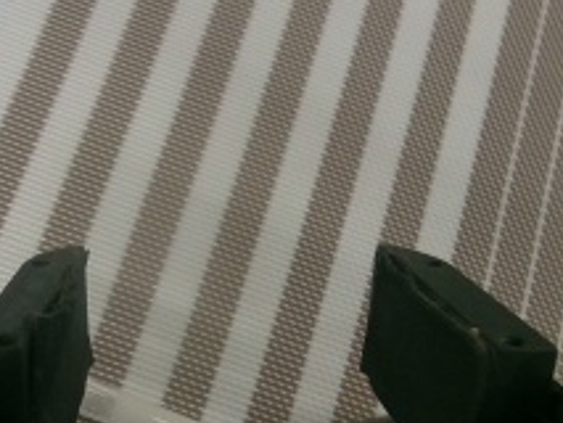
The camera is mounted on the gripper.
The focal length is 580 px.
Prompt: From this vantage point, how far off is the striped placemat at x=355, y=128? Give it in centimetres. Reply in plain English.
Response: Seen from the camera, the striped placemat at x=355, y=128 lies at a depth of 18.2 centimetres.

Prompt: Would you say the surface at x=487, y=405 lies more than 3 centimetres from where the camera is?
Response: yes

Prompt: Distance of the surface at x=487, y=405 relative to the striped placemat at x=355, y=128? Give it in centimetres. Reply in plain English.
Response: The distance from the striped placemat at x=355, y=128 to the surface at x=487, y=405 is 11.9 centimetres.

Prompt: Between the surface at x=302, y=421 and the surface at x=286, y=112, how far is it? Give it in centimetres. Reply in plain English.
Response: In the real scene, the surface at x=286, y=112 and the surface at x=302, y=421 are separated by 8.9 centimetres, point to point.

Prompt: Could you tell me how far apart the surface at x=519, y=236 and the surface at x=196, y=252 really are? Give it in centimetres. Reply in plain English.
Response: Measured point to point, the surface at x=519, y=236 and the surface at x=196, y=252 are 9.8 centimetres apart.

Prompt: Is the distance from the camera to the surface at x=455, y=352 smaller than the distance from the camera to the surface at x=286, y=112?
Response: yes

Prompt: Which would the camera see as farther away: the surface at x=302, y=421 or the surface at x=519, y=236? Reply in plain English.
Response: Between the surface at x=302, y=421 and the surface at x=519, y=236, the more distant from the lens is the surface at x=519, y=236.

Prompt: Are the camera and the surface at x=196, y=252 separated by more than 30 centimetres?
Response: no

